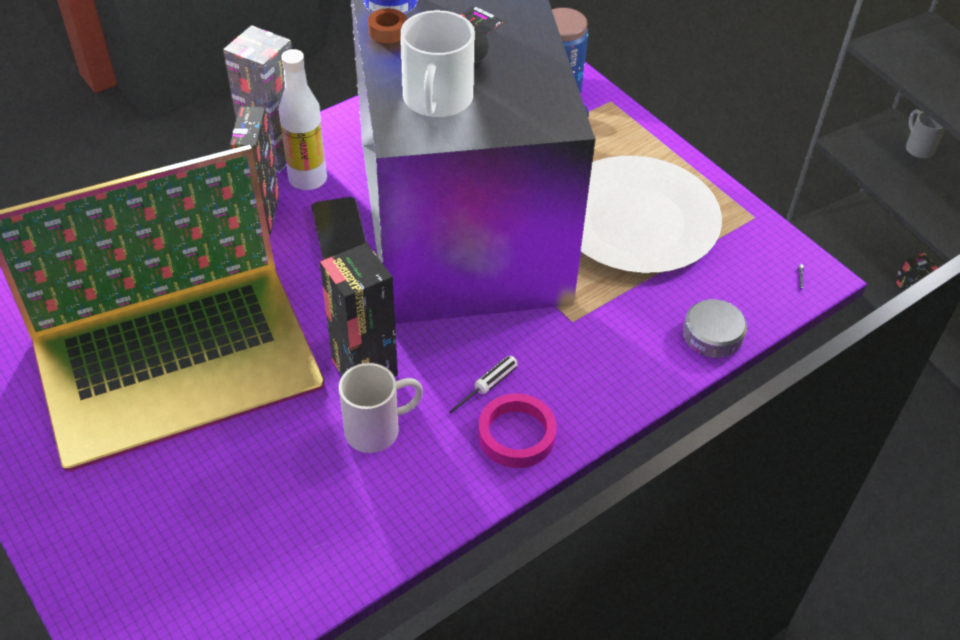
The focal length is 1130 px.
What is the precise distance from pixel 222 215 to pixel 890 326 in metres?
0.89

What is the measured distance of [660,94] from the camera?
3.42 m

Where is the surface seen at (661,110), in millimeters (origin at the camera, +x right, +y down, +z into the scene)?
(543, -627, 3376)

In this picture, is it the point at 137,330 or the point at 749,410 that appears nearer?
the point at 749,410

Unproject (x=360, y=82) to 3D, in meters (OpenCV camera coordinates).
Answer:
(-0.183, -0.363, 1.726)

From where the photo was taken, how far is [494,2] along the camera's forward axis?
5.126 ft

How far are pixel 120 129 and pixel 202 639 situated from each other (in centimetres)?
230.1

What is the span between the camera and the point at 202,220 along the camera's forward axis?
1532 mm

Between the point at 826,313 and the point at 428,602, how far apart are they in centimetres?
110.0

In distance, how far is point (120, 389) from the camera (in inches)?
58.68

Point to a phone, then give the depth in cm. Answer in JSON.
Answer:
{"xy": [338, 225], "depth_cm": 170.1}

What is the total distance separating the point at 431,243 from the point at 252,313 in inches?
11.40

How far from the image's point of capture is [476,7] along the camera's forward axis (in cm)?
155.2

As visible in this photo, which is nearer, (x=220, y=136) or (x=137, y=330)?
(x=137, y=330)

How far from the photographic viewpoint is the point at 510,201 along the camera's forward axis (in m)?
1.44

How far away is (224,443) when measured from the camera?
4.769ft

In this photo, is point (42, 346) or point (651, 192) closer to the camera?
point (42, 346)

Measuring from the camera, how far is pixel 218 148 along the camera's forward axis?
10.570 ft
